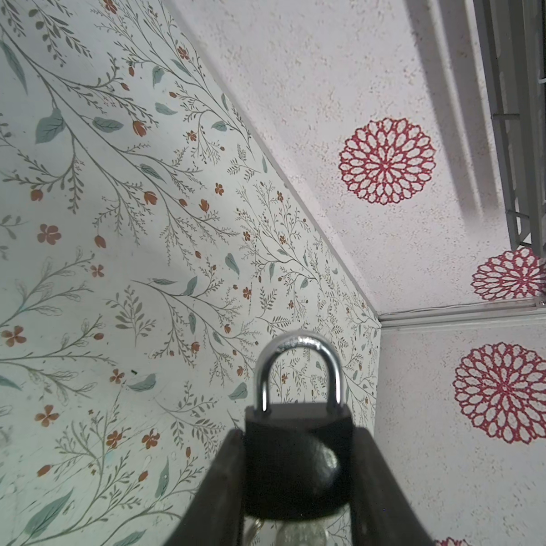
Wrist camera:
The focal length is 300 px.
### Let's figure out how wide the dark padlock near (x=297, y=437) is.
0.031 metres

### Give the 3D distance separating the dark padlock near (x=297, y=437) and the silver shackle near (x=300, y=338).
0.025 metres

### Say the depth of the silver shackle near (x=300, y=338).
0.092 metres

